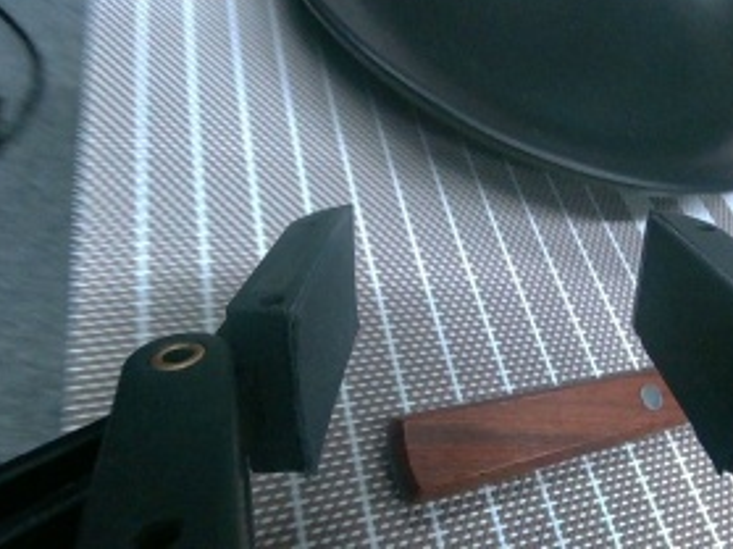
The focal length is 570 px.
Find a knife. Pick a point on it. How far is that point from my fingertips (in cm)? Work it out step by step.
Where the fingertips would meet: pixel (495, 272), depth ≈ 11.4 cm
Knife: pixel (539, 429), depth ≈ 11.9 cm
Ahead = object depth - fingertip depth = 11.9 - 11.4 = 0.5 cm
Right of the fingertips ≈ 1.0 cm
Down from the fingertips ≈ 3.3 cm
Straight-line distance = sqrt(ahead^2 + right^2 + down^2) = sqrt(0.5^2 + 1.0^2 + 3.3^2) = 3.5 cm
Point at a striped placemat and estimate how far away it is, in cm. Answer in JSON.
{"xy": [206, 130], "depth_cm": 15.1}
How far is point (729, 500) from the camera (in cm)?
13.6
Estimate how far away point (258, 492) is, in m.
0.106
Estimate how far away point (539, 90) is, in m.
0.200
